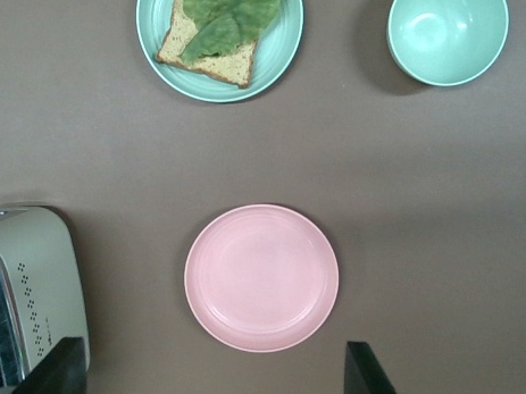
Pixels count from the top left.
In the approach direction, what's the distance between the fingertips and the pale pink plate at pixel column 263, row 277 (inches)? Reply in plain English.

To be level with the pale pink plate at pixel column 263, row 277, the gripper must still advance 16.4 inches.

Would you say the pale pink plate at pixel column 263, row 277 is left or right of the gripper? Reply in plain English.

Relative to the gripper, the pale pink plate at pixel column 263, row 277 is on the right.

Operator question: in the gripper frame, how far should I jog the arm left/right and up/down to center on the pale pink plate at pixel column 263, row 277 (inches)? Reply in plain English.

The sideways and vertical offset from the gripper's axis to the pale pink plate at pixel column 263, row 277 is 1.4 inches right and 3.1 inches down.

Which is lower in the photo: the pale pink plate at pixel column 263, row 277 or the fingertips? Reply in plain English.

In the photo, the fingertips appear lower than the pale pink plate at pixel column 263, row 277.

